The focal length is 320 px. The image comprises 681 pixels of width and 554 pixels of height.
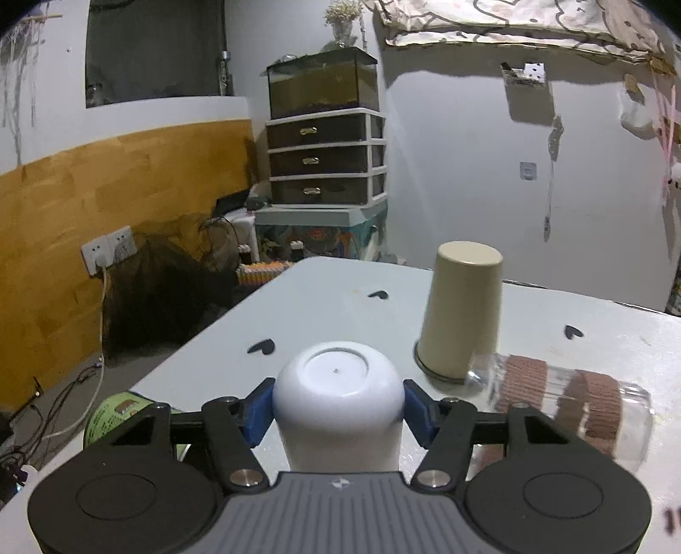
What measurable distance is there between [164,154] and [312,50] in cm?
62.3

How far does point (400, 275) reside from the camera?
17.81 inches

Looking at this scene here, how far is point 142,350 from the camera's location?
681 mm

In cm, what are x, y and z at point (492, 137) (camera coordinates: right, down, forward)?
(46.4, -52.5, 77.6)

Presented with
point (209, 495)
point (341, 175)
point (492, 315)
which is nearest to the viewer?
point (209, 495)

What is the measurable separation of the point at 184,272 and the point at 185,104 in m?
0.636

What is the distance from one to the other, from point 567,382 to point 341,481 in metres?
0.157

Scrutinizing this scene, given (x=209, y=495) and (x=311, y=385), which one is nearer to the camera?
(x=209, y=495)

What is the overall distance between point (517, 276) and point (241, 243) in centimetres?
90.7

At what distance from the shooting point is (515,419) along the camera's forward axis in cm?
8.1

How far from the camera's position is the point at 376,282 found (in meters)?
0.440

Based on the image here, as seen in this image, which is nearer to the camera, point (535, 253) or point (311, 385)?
point (311, 385)

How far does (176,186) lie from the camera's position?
854 millimetres

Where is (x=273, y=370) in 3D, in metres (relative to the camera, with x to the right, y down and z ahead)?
(-0.062, 0.056, 0.292)

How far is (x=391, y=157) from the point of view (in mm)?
947

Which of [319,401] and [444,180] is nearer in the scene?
[319,401]

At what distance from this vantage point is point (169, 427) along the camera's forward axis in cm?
7.9

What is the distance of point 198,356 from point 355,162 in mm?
696

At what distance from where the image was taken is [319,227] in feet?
2.832

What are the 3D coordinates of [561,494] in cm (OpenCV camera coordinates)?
(4.6, 3.8, 4.5)

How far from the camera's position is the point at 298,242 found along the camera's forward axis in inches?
34.83

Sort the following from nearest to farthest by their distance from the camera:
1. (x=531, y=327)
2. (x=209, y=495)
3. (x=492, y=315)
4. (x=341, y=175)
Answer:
(x=209, y=495)
(x=492, y=315)
(x=531, y=327)
(x=341, y=175)

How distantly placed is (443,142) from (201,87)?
0.902m
